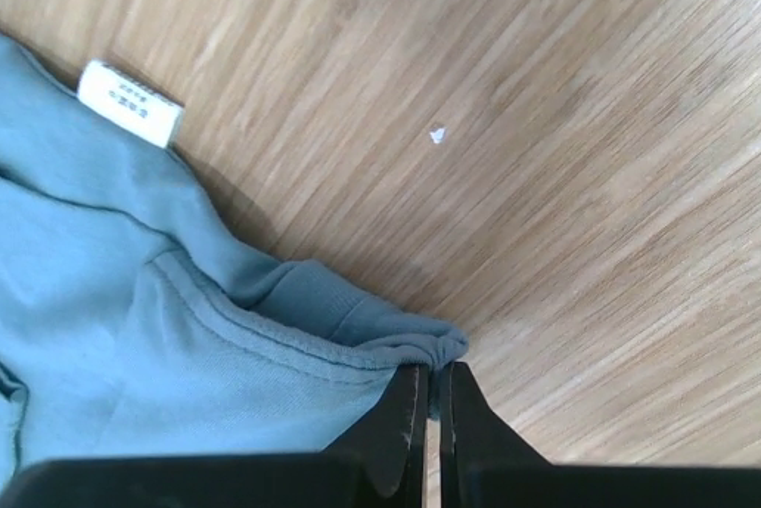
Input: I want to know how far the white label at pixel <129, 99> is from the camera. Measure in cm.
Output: 15.3 cm
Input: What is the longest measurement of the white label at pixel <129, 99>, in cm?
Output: 2.8 cm
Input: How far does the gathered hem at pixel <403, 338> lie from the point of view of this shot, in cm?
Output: 15.5 cm
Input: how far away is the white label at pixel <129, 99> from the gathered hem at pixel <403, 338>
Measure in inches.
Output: 3.8 in
